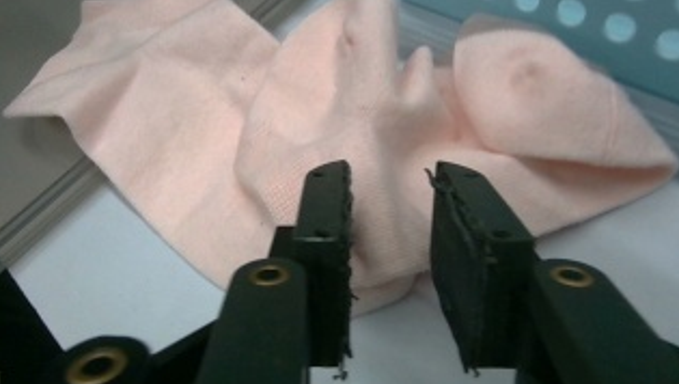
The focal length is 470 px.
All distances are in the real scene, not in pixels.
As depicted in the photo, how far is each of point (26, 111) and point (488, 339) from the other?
174mm

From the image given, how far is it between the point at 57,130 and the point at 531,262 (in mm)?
188

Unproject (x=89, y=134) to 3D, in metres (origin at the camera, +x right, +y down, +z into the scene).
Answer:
(-0.089, -0.020, 0.168)

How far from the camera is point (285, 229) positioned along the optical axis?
8.5 centimetres

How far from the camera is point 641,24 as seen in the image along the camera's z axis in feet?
0.420

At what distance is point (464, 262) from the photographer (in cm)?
8.0

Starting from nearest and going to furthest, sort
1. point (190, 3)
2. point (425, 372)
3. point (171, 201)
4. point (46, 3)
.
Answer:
point (425, 372)
point (171, 201)
point (190, 3)
point (46, 3)

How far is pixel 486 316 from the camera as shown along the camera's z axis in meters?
0.074

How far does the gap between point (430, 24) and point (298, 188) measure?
0.355 ft

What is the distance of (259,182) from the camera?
115 millimetres

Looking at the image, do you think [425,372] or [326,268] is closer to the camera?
[326,268]

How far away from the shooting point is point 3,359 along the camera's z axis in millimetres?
141

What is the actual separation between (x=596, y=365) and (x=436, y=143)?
2.95 inches

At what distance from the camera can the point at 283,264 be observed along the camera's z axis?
7.2 cm

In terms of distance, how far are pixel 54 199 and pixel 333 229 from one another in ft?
0.444

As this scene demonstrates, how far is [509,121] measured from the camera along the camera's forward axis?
4.77 inches

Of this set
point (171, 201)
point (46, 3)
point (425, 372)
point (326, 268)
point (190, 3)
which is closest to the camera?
point (326, 268)

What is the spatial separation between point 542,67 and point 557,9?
0.105ft

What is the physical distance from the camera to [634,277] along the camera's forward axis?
0.118 meters

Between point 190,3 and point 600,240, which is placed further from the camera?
point 190,3

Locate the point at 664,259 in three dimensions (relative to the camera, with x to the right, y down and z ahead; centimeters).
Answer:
(8.4, 1.8, 11.9)

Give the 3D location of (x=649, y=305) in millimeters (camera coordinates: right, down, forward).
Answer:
(77, 28, 114)

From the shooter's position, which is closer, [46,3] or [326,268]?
[326,268]
